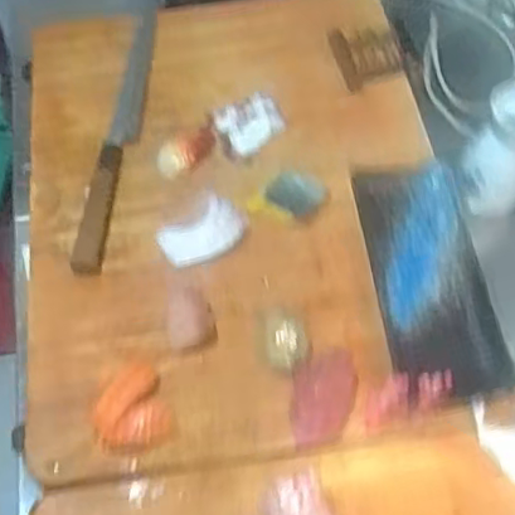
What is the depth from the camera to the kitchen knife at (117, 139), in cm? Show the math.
Opposite edges: (156, 7), (79, 273)
Real size across the view ≈ 26.3 cm
Size in the image = √((156 − 79)² + (273 − 7)²) = 277 px
Focal length ≈ 740 px
Depth = focal length × real size ÷ size in the image = 740 × 26.3 ÷ 277 = 70.3 cm
